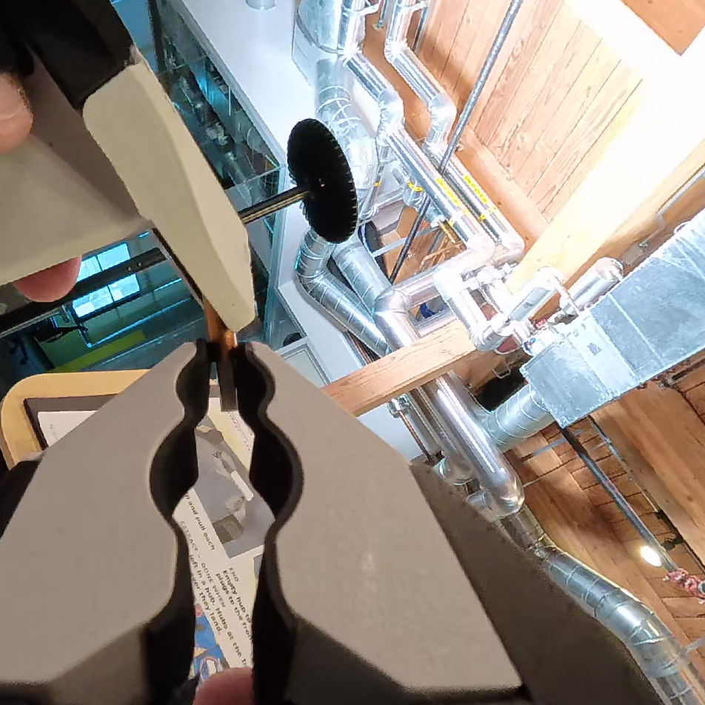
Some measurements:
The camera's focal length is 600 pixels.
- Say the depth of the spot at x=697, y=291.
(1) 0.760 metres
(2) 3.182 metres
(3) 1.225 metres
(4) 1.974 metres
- 4
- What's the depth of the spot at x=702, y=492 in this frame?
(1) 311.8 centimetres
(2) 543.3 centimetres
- 1
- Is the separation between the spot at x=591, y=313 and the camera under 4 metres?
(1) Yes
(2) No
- 1
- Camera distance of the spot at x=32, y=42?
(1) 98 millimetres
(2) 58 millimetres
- 1
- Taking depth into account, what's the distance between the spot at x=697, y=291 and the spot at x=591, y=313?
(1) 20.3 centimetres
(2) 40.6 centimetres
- 2
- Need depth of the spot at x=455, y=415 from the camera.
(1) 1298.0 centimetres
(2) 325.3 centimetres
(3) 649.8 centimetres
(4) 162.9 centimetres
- 2
